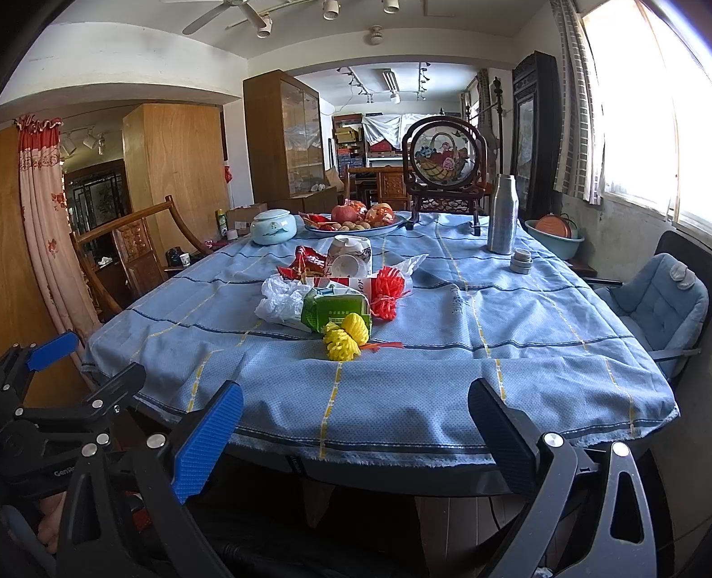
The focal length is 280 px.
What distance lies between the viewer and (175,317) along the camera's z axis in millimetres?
409

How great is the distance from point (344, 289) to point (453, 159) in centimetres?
63.5

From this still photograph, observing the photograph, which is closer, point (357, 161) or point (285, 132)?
point (285, 132)

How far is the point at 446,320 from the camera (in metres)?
0.352

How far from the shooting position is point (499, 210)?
0.566 metres

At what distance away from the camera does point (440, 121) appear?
0.696 metres

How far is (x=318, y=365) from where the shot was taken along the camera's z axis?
0.875 feet

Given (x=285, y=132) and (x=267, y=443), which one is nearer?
(x=267, y=443)

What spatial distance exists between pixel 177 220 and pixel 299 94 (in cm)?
242.1

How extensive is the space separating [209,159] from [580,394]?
2.963 m

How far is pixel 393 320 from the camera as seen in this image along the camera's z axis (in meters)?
0.367

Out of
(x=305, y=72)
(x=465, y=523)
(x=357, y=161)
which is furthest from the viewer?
(x=357, y=161)

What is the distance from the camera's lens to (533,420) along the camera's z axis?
182 mm

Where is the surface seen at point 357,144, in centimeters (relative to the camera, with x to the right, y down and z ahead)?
(2.3, -296.5, 513.2)

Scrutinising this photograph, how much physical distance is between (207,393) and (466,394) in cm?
25.7

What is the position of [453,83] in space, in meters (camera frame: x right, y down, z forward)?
(1.538, -3.314, 3.330)

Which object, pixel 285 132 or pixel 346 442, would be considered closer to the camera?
pixel 346 442

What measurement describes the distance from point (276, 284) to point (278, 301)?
0.134ft

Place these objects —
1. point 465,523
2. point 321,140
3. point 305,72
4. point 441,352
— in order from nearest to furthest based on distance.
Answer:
point 441,352 < point 465,523 < point 305,72 < point 321,140

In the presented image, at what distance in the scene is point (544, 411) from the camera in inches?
7.32

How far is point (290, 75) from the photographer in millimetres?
2210

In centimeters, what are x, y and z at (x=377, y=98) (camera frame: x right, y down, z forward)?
(38.7, -351.7, 421.7)

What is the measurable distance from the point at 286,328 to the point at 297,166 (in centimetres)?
276.0
